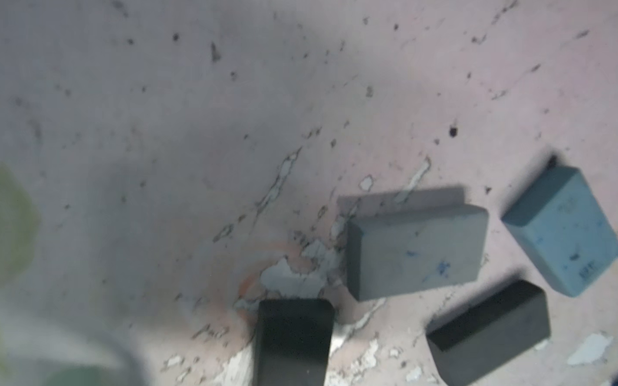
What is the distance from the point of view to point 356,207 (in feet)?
0.31

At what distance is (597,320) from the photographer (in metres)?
0.14

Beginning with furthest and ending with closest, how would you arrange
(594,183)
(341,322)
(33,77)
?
(594,183)
(341,322)
(33,77)

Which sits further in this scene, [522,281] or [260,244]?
[522,281]

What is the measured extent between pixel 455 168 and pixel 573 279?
0.216 ft

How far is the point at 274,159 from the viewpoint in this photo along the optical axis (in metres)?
0.08

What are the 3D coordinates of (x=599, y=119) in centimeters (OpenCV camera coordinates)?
(9.6, -2.2, 11.5)

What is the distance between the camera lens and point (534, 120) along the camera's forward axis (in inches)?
4.22

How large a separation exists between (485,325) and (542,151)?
60mm

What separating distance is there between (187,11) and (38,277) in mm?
74

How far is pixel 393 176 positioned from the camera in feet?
0.31

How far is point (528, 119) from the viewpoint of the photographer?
106 millimetres

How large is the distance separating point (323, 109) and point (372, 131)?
0.64 inches

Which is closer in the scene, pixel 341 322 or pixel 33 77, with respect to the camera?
pixel 33 77

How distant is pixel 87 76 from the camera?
65 mm

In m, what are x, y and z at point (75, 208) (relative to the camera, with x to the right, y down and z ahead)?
(-0.061, 0.004, 0.069)

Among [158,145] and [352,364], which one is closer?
[158,145]

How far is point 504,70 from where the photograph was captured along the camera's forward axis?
0.10m

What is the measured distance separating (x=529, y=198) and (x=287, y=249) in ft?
0.28

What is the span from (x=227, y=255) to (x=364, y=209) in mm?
45

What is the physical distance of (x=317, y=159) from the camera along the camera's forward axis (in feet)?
0.28

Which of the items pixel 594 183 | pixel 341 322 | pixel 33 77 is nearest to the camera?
pixel 33 77

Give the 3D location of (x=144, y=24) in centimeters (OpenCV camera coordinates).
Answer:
(-3.8, -3.6, 6.8)
